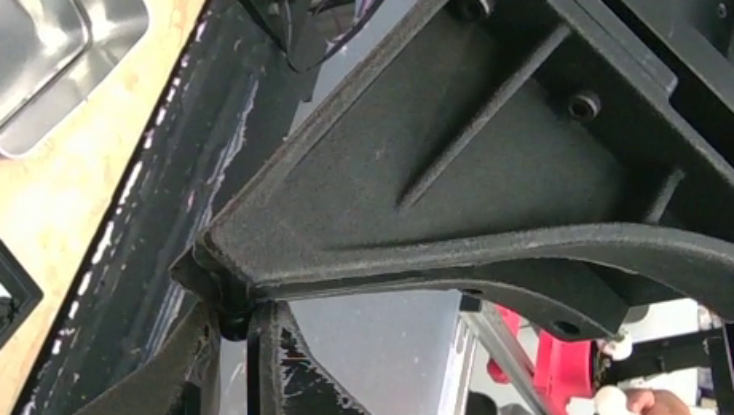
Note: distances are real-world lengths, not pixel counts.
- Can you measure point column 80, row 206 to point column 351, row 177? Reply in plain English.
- Straight-line distance, point column 80, row 206 to point column 351, row 177: 26.7 centimetres.
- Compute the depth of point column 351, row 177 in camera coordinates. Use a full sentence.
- From where the picture was taken, point column 351, row 177 is about 12.6 centimetres away.
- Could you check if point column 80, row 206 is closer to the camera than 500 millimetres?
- yes
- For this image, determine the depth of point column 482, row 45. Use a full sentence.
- Along the camera's viewing axis, point column 482, row 45 is 14.1 centimetres out.
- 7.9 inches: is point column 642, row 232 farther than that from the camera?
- no
